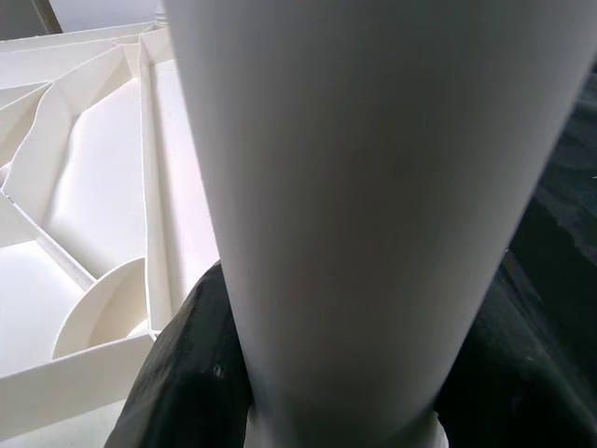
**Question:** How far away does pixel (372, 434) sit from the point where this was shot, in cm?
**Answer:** 6 centimeters

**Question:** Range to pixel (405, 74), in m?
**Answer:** 0.04 meters

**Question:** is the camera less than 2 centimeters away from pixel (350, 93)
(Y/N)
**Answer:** N

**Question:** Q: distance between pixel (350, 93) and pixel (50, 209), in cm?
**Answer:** 22 centimeters

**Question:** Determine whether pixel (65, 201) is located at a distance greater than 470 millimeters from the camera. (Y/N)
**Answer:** N

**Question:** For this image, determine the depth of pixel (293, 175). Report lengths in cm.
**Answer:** 5 centimeters

